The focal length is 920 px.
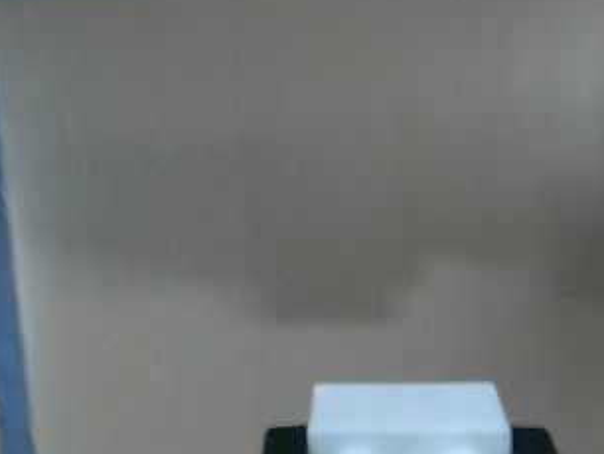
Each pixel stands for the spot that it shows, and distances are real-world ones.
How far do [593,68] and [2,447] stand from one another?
0.187 metres

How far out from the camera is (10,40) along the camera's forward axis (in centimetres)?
23.5

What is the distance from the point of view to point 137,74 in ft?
0.768

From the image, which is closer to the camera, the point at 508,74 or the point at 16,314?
the point at 508,74

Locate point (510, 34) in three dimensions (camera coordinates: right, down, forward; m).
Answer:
(0.052, -0.048, 0.224)

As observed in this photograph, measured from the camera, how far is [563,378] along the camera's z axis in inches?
9.53

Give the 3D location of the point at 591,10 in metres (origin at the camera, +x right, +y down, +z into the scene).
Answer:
(0.072, -0.053, 0.221)

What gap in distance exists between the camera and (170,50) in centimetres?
23.2

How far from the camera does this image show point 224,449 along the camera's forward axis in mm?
255

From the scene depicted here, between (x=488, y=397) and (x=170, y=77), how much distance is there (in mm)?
122

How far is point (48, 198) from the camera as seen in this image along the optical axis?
243mm

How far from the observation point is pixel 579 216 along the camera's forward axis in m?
0.232

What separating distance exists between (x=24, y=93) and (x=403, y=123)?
98 mm

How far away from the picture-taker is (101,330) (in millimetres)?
250

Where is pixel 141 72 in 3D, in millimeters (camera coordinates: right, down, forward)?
(-41, -40, 234)

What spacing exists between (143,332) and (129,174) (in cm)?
4.3

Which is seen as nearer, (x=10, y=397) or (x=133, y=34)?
(x=133, y=34)

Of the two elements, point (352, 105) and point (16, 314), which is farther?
point (16, 314)

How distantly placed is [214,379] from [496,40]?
116mm

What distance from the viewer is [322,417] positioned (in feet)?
0.485

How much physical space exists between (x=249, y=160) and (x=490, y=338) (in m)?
0.078
